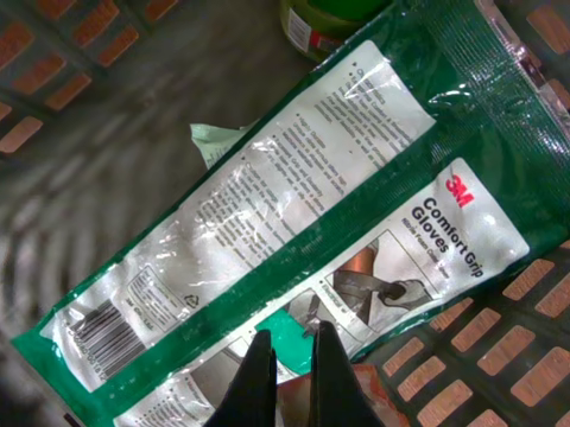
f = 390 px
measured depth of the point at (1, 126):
0.19 m.
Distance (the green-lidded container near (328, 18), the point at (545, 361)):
0.17 m.
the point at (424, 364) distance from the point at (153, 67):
0.23 m.
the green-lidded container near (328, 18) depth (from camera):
0.18 m.
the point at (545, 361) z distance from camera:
0.15 m.
